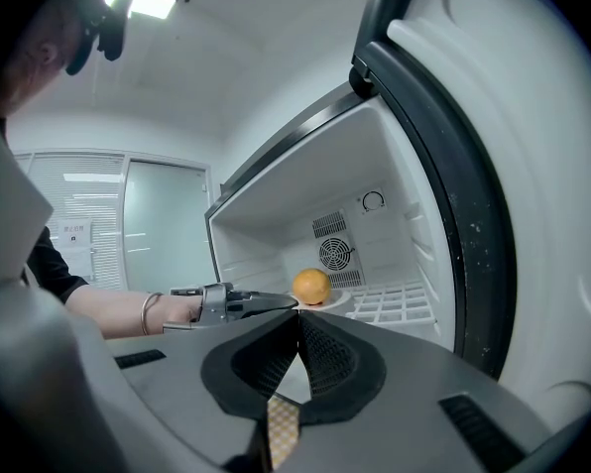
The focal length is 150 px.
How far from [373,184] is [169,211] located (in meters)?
1.779

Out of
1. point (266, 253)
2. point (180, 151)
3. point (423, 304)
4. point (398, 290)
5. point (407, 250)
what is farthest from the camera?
point (180, 151)

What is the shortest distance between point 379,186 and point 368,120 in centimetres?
19.3

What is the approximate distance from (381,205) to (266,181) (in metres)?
0.243

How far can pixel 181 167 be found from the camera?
1425 millimetres

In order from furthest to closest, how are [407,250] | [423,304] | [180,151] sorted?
[180,151] → [407,250] → [423,304]

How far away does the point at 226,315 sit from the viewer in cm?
15.4

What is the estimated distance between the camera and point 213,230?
1.084 ft

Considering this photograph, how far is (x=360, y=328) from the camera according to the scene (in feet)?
0.240

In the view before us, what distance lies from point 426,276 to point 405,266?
0.433ft

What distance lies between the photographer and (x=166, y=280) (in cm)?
114.3

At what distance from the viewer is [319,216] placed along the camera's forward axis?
395mm

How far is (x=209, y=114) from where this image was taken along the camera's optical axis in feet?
5.606

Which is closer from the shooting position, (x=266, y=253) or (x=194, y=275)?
(x=266, y=253)

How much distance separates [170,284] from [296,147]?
5.461 ft

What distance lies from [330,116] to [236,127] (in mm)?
2129

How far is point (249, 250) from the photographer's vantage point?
39.3 cm

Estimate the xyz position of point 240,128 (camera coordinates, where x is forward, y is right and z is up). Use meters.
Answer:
(1.577, -0.686, 1.344)

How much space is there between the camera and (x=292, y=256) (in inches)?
18.25

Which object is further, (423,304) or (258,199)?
(258,199)

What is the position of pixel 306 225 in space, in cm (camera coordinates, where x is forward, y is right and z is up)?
(42.2, 3.2, 3.1)

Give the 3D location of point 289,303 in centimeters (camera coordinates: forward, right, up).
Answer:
(21.5, -1.0, -10.2)

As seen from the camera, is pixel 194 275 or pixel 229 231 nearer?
pixel 229 231
